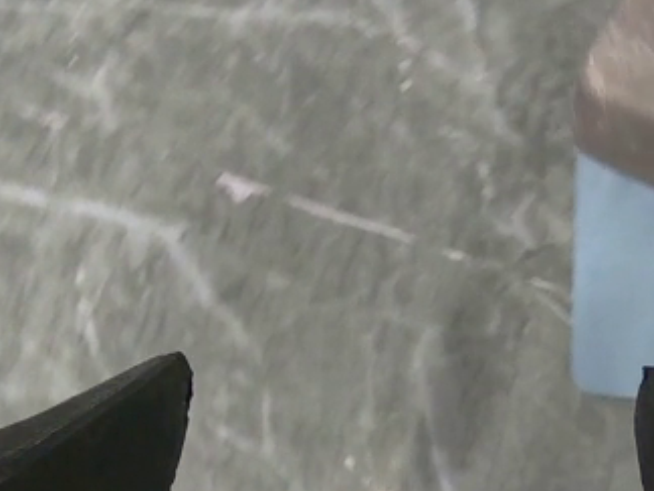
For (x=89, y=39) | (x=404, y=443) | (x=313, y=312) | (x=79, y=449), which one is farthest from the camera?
(x=89, y=39)

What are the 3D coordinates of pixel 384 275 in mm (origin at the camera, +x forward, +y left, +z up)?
(353, -26, -14)

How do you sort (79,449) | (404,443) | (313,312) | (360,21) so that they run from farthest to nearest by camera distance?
1. (360,21)
2. (313,312)
3. (404,443)
4. (79,449)

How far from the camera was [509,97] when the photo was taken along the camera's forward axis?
361 millimetres

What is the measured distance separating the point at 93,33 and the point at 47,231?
4.05 inches

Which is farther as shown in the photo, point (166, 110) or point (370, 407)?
point (166, 110)

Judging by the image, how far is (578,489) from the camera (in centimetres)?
31.1

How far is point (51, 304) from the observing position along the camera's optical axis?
38.7 centimetres

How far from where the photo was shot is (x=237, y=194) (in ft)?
1.244

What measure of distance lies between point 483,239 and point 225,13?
0.566ft

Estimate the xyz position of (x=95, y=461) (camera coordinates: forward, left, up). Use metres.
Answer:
(0.115, 0.032, -0.030)

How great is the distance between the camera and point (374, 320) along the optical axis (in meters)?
0.349

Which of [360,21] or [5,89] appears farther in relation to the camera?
[5,89]

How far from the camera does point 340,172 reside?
0.371m

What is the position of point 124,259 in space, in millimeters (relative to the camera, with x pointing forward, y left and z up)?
(384, 93, -7)

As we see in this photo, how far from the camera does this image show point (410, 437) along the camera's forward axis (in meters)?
0.332

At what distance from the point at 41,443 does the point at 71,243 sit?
0.301m

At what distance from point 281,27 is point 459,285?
156 millimetres

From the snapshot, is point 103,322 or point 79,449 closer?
point 79,449

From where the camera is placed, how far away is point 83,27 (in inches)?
16.60

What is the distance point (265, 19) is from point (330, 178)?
0.296 ft

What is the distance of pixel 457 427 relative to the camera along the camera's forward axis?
0.329 m

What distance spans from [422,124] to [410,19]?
0.179 ft
